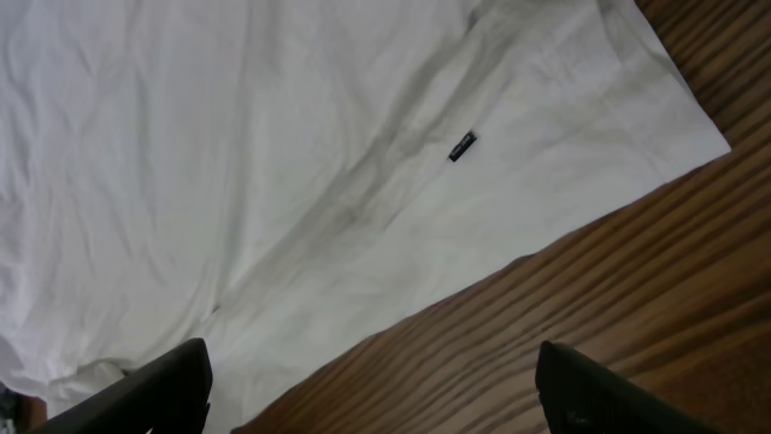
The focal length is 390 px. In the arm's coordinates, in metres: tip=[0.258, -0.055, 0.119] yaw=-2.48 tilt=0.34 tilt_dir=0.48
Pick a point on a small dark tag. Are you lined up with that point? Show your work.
Small dark tag: pixel (470, 138)
Going straight down, the gripper lands at: (463, 198)
Offset right in the image ≈ 0.001 m
Offset up in the image ≈ 0.034 m
Image right, in the arm's axes = (cos(yaw), sin(yaw)) = (cos(-2.48), sin(-2.48)) = (-0.789, -0.614)
Image up, in the arm's axes = (-sin(yaw), cos(yaw)) = (0.614, -0.789)
Move = offset right × image right + offset up × image up = 0.001 × (-0.789, -0.614) + 0.034 × (0.614, -0.789) = (0.020, -0.027) m
New position = tip + move = (0.258, -0.055) + (0.020, -0.027) = (0.278, -0.082) m
Length of the move = √(0.020² + (-0.027)²) = 0.034 m
Lined up (within 0.02 m)? 0.034 ≥ 0.02, so no
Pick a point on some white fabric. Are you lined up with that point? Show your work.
White fabric: pixel (231, 132)
Going straight down, the gripper lands at: (463, 198)
Offset right in the image ≈ -0.148 m
Offset up in the image ≈ 0.026 m
Image right, in the arm's axes = (cos(yaw), sin(yaw)) = (cos(-2.48), sin(-2.48)) = (-0.789, -0.614)
Image up, in the arm's axes = (-sin(yaw), cos(yaw)) = (0.614, -0.789)
Move = offset right × image right + offset up × image up = -0.148 × (-0.789, -0.614) + 0.026 × (0.614, -0.789) = (0.133, 0.070) m
New position = tip + move = (0.258, -0.055) + (0.133, 0.070) = (0.391, 0.015) m
Length of the move = √(0.133² + 0.070²) = 0.150 m
Lined up (within 0.02 m)? 0.150 ≥ 0.02, so no
